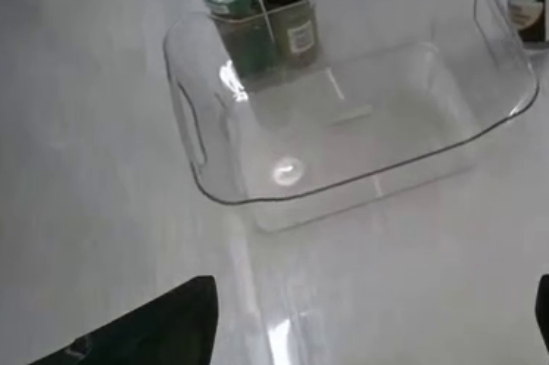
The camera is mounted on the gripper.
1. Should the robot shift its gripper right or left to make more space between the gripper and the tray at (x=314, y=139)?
right
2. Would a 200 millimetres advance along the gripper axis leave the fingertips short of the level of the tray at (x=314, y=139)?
Yes.
